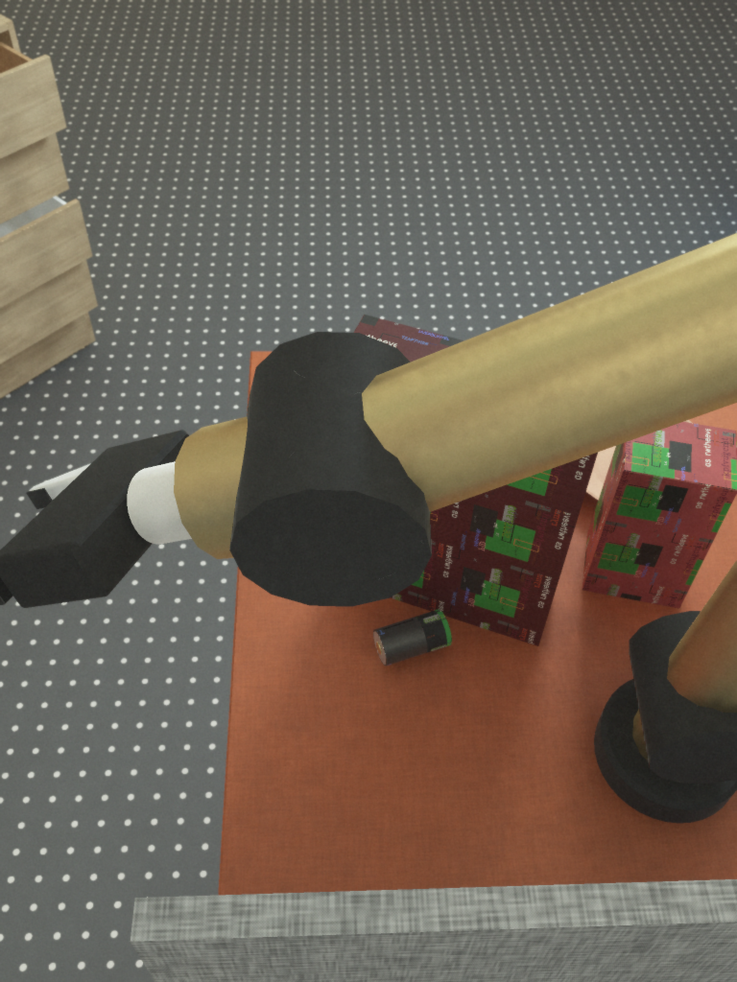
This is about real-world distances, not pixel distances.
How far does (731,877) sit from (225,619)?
126.9cm

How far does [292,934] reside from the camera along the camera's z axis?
46.5cm

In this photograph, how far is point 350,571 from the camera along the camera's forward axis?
0.44m

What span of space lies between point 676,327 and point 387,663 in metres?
0.50

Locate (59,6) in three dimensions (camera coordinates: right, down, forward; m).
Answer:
(-1.109, -1.744, 3.492)

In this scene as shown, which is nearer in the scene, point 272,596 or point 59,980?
point 272,596

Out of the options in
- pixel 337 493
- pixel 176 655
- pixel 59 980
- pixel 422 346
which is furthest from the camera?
pixel 176 655

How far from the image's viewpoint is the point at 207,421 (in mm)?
2211

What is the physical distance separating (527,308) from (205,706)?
4.344 ft

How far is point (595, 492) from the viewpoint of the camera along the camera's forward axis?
0.95m

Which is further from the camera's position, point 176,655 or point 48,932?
point 176,655

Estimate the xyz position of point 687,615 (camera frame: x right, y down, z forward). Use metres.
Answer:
(0.236, 0.092, 0.718)

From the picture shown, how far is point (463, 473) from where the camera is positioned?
42.1 centimetres

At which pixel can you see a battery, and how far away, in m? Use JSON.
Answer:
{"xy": [412, 637], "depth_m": 0.830}

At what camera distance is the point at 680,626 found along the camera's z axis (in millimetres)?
715

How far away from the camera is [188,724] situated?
1739mm

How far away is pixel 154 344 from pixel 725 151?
6.091 feet

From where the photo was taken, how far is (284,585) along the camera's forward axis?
1.475ft
